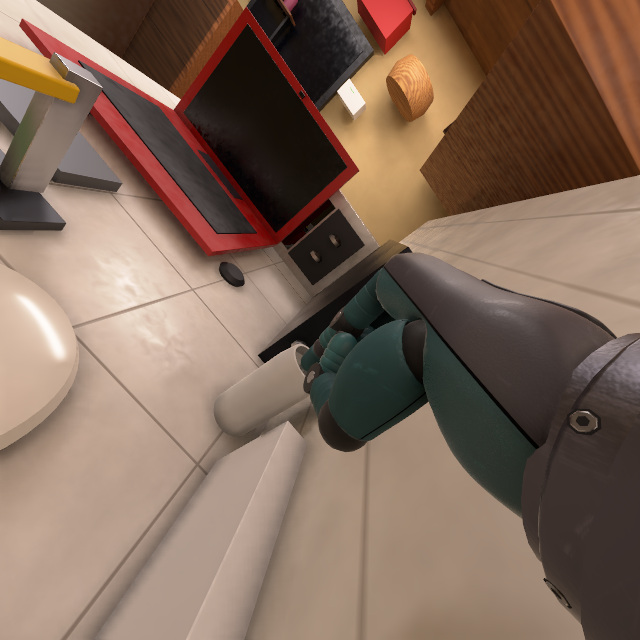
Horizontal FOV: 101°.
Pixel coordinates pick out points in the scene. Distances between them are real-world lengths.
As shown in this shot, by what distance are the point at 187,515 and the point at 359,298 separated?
420 mm

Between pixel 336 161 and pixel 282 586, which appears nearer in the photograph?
pixel 282 586

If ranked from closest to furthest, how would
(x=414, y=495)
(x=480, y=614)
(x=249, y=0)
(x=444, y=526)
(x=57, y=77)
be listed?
1. (x=480, y=614)
2. (x=444, y=526)
3. (x=414, y=495)
4. (x=57, y=77)
5. (x=249, y=0)

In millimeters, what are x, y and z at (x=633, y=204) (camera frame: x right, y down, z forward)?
(460, -169, 383)

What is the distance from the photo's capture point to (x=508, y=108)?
0.88 meters

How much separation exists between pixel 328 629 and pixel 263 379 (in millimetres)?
334

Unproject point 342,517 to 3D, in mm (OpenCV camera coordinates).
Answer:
(22, 194, 257)

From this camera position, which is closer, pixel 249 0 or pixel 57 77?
pixel 57 77

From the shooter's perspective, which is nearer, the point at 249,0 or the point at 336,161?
the point at 336,161

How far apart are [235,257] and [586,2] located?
1079 mm

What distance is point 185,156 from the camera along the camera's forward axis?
3.140ft

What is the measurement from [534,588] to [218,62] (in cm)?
159.0

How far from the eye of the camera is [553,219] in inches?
20.75

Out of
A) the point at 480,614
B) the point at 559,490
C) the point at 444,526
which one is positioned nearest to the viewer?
the point at 559,490

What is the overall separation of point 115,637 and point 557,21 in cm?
125.9

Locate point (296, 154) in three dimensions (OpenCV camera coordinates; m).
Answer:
(-0.099, -0.700, 1.106)

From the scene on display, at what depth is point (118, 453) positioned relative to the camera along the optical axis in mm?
371

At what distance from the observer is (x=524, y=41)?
68.4cm

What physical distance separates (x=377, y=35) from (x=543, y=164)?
8.704ft

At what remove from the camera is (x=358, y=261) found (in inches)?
50.90

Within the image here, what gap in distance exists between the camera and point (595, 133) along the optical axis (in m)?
0.67

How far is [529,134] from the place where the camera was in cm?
86.9

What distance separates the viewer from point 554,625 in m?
0.12
